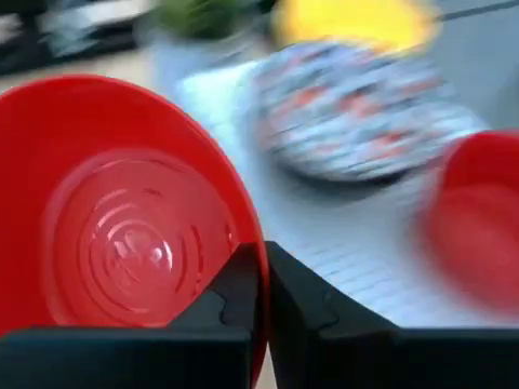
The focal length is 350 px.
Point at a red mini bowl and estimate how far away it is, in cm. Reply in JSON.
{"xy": [493, 227], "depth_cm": 23.3}
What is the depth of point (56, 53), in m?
0.551
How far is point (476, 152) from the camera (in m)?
0.231
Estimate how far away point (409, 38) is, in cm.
30.1
